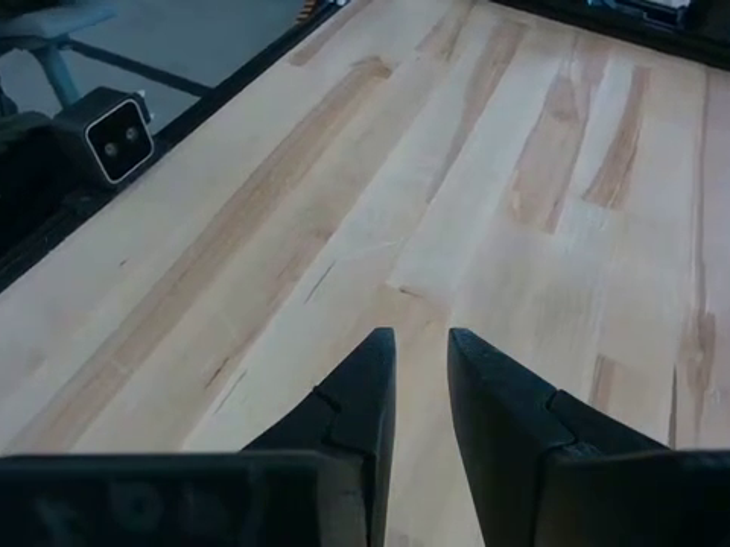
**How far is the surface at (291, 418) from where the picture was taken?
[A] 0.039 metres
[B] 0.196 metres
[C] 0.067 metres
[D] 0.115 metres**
[C]

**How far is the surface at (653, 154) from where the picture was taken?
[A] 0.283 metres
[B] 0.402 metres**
[B]

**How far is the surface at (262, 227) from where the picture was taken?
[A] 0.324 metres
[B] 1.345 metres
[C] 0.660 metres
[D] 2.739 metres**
[A]

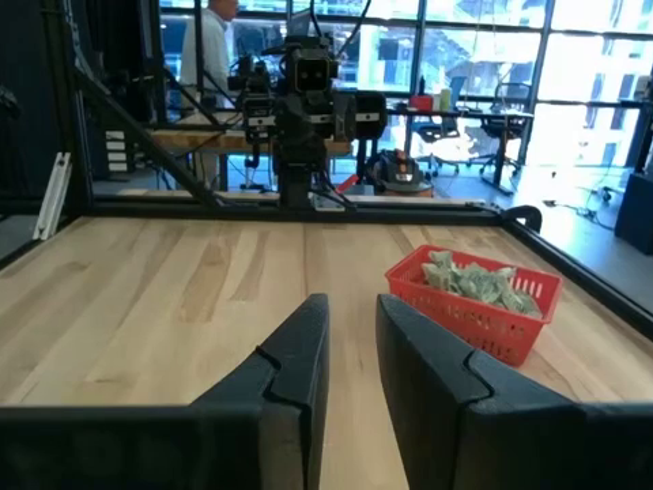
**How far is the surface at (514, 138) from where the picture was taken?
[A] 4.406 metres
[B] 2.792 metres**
[A]

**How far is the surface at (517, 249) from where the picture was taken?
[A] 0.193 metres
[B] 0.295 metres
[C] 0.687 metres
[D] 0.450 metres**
[C]

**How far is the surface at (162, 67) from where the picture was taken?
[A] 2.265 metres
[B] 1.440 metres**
[A]

